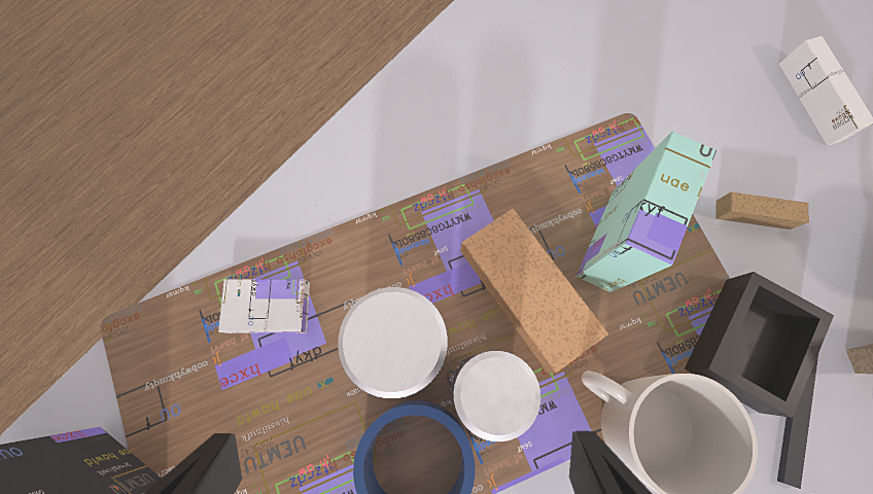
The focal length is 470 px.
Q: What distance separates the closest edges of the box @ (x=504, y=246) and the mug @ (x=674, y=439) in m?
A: 0.012 meters
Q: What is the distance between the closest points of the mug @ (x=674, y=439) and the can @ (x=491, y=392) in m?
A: 0.052 meters
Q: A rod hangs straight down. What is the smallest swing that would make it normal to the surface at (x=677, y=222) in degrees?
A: 0°
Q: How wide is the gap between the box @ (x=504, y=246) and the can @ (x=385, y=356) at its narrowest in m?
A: 0.055 meters
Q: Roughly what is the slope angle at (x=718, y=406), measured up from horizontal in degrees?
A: 86°
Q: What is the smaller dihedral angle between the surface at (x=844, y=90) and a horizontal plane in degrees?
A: 0°
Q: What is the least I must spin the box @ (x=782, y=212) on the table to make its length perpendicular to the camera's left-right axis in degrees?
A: 80°
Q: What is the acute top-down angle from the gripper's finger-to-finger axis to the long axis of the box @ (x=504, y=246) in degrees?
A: 56°
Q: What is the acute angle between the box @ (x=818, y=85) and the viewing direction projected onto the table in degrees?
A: 17°
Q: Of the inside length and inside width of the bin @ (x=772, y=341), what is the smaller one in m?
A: 0.053 meters
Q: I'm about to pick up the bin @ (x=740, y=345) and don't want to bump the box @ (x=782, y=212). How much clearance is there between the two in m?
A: 0.058 meters
